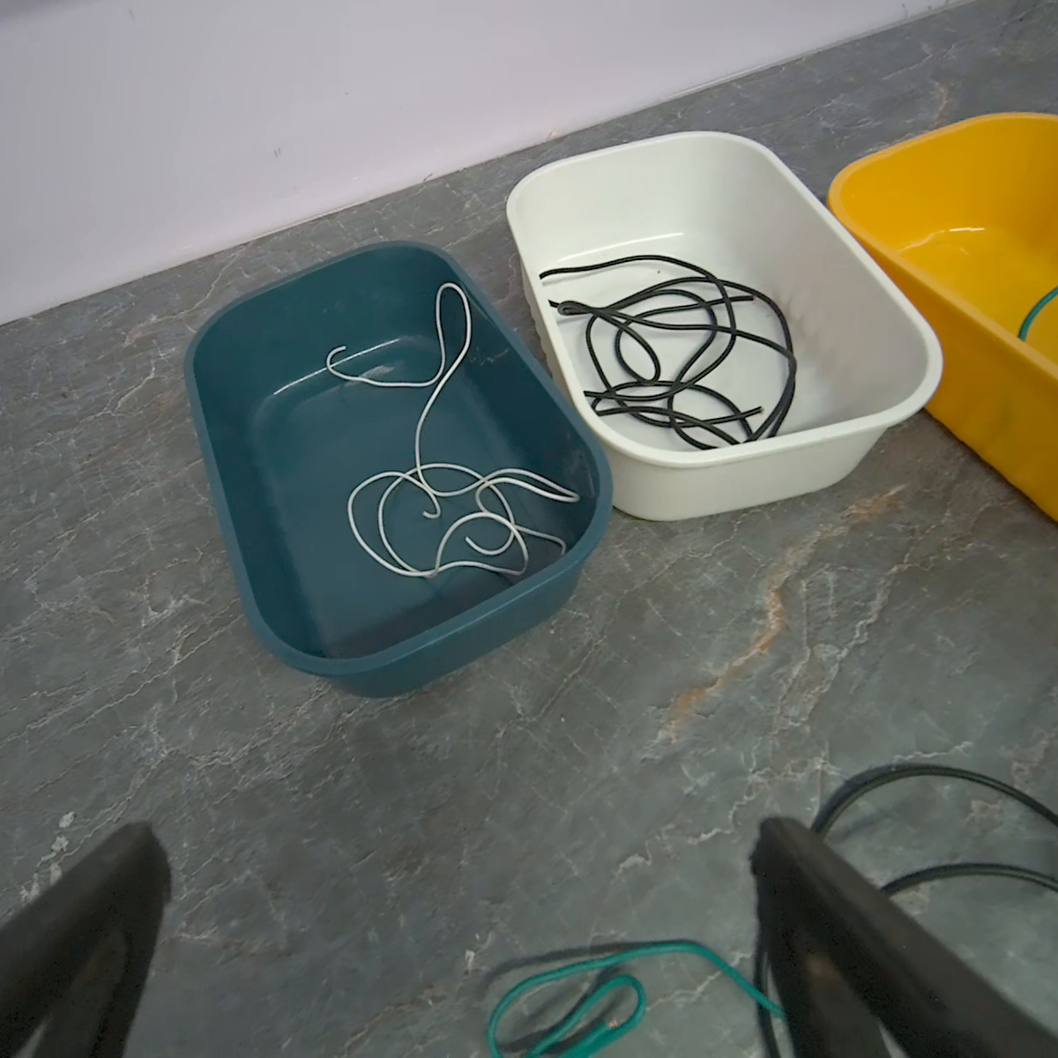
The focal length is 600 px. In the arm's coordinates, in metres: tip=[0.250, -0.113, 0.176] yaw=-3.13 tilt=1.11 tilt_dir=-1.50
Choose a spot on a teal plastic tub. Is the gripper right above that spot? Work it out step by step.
Teal plastic tub: at (297, 431)
Where the gripper would land: (498, 939)
Error right in the picture ~ -0.109 m
Error up in the picture ~ 0.253 m
Picture right, in the arm's axes = (cos(yaw), sin(yaw)) = (cos(-3.13), sin(-3.13)) = (-1.000, -0.012)
Picture up, in the arm's axes = (-sin(yaw), cos(yaw)) = (0.012, -1.000)
Move = error right * picture right + error up * picture up = -0.109 * (-1.000, -0.012) + 0.253 * (0.012, -1.000) = (0.112, -0.252) m
Goal = tip + move = (0.250, -0.113) + (0.112, -0.252) = (0.362, -0.365) m
Distance to move = sqrt(0.112**2 + (-0.252)**2) = 0.276 m
Lined up (within 0.02 m)? 0.276 >= 0.02, so no
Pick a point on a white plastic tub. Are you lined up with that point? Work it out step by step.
White plastic tub: at (696, 196)
Where the gripper would land: (498, 939)
Error right in the picture ~ 0.162 m
Error up in the picture ~ 0.386 m
Picture right, in the arm's axes = (cos(yaw), sin(yaw)) = (cos(-3.13), sin(-3.13)) = (-1.000, -0.012)
Picture up, in the arm's axes = (-sin(yaw), cos(yaw)) = (0.012, -1.000)
Move = error right * picture right + error up * picture up = 0.162 * (-1.000, -0.012) + 0.386 * (0.012, -1.000) = (-0.157, -0.388) m
Goal = tip + move = (0.250, -0.113) + (-0.157, -0.388) = (0.093, -0.501) m
Distance to move = sqrt((-0.157)**2 + (-0.388)**2) = 0.419 m
Lined up (within 0.02 m)? 0.419 >= 0.02, so no
